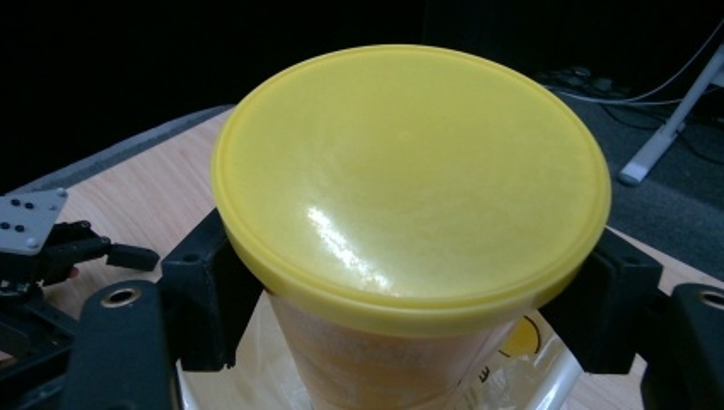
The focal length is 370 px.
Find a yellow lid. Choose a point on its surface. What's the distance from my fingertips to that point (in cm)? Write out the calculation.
Where the fingertips would meet: pixel (390, 226), depth ≈ 11.2 cm
Yellow lid: pixel (410, 173), depth ≈ 7.1 cm
Forward = object depth - fingertip depth = 7.1 - 11.2 = -4.1 cm
Right of the fingertips ≈ 0.1 cm
Down from the fingertips ≈ -1.2 cm
Straight-line distance = √(forward² + right² + down²) = √((-4.1)² + 0.1² + (-1.2)²) = 4.3 cm
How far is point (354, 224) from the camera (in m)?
0.063
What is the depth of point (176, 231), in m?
0.393
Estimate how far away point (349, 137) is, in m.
0.076
